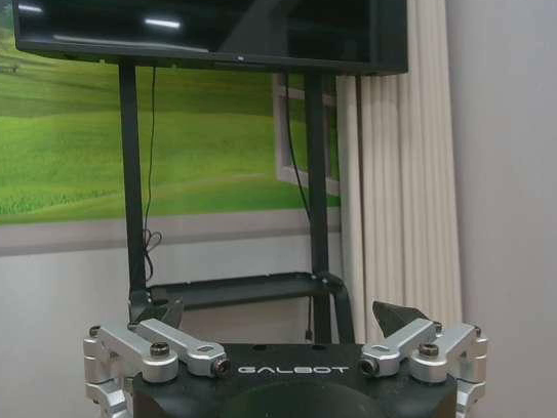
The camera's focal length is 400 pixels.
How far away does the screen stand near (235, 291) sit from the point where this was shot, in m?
Depth: 1.011 metres.
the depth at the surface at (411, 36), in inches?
It's roughly 48.5 inches from the lens.
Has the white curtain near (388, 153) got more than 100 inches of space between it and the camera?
No
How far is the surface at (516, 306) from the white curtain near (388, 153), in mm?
I get 563 millimetres.
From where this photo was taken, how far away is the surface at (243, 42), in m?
The surface at (243, 42) sits about 0.970 metres away.
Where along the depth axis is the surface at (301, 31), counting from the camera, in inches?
Its depth is about 40.1 inches.
